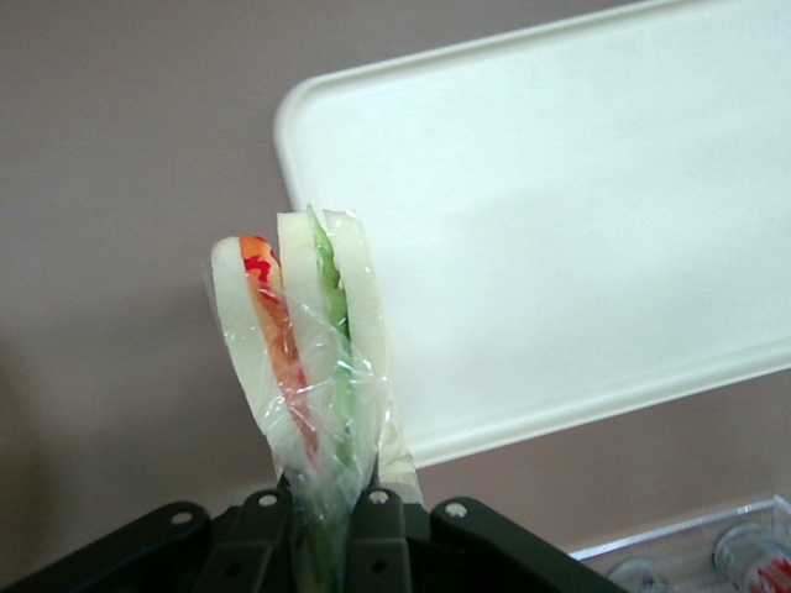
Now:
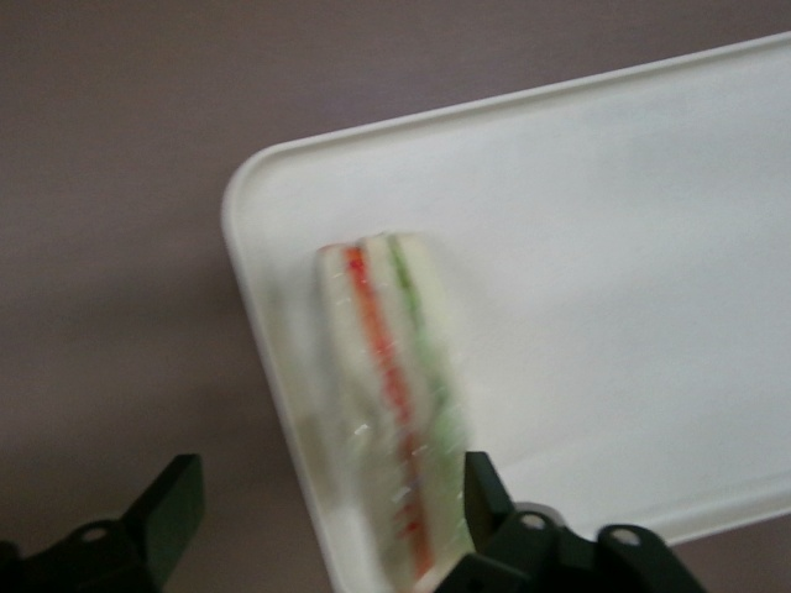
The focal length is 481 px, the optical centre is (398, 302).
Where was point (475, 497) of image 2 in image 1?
on the gripper
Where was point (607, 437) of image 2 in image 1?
[577, 325]
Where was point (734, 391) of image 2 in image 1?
[681, 285]
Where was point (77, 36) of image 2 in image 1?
out of view
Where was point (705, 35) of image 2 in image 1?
out of view
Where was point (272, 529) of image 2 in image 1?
hidden
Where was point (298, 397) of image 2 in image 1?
hidden
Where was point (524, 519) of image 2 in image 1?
on the gripper
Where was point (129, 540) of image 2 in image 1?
on the gripper
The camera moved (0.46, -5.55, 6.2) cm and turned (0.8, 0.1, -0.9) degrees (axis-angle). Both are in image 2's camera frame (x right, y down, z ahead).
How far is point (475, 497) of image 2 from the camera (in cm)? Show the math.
In image 1: it moves with the camera, so can't triangulate
Estimated depth ≈ 13.0 cm
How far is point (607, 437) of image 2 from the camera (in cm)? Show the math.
In image 1: (577, 325)
Lens distortion: small
Corrected for the turn = (577, 325) rotated by (-0.8, -0.1, 0.9) degrees = (576, 335)
Disparity in y = 335 − 437 = -102 px
Pixels from centre = 335 − 302 = 33 px
Depth = (focal length × move down − pixels from centre × move ahead) ÷ disparity = (481 × (-5.55) − 33 × 6.2) ÷ (-102) = (-2669.55 − 204.6) ÷ (-102) = -2874.15 ÷ (-102) = 28.2 cm
